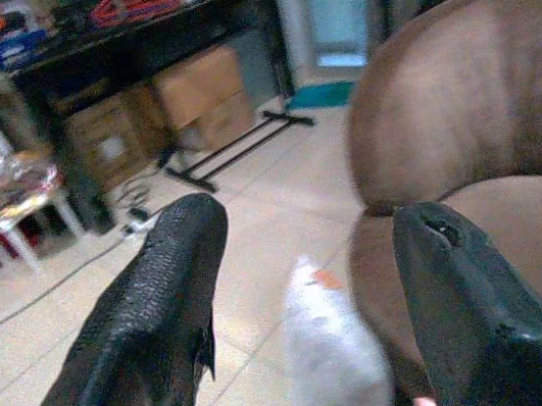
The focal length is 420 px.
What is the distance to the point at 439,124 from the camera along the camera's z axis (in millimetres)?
769

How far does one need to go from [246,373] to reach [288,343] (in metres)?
0.390

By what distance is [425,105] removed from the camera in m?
0.750

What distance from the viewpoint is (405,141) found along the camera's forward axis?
0.746 meters

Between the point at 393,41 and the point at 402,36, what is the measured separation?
0.020 m

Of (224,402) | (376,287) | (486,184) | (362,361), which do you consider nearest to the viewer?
(362,361)

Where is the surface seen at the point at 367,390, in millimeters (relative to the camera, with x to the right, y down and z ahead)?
(133, 256, 573)

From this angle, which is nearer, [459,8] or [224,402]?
[459,8]

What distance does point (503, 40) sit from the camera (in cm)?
76.1

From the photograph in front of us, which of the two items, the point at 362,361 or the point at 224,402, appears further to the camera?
the point at 224,402

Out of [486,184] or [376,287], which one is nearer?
[376,287]

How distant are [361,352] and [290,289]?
195 mm

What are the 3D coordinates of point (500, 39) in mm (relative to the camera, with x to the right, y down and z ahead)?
(435, -310, 763)

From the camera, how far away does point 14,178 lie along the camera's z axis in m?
1.437

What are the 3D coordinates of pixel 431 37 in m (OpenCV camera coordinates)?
(0.306, -0.316, 0.771)

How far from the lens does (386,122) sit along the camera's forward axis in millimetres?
737

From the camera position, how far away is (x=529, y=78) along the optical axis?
2.486 ft

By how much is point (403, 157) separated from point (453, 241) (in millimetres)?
713

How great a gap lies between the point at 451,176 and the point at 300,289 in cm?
38.4

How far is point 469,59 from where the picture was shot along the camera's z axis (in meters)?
0.767

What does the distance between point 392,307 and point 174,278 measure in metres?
0.638

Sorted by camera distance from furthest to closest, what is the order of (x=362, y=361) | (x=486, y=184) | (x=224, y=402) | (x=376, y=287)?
(x=224, y=402) > (x=486, y=184) > (x=376, y=287) > (x=362, y=361)

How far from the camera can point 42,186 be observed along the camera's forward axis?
1501mm
